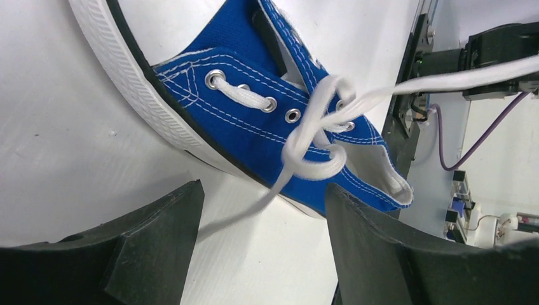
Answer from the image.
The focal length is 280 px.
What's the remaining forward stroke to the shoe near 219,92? 0.021 m
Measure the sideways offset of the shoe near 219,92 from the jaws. left: 0.020 m
